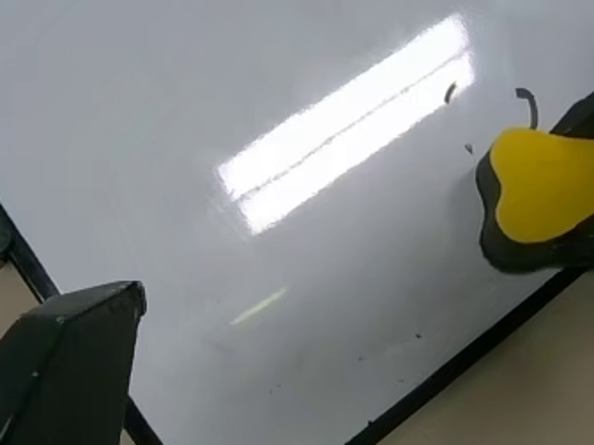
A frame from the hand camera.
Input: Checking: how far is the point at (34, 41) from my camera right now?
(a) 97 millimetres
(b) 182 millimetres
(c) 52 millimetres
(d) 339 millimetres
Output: (b)
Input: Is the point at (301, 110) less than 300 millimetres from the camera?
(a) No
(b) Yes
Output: (b)
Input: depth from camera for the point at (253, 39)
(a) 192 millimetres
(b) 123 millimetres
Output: (a)
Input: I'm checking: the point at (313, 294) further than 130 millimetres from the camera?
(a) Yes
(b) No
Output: (a)
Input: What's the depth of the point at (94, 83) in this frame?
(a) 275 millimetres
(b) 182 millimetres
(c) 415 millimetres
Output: (b)
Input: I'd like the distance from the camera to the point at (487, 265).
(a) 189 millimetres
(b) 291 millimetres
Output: (a)
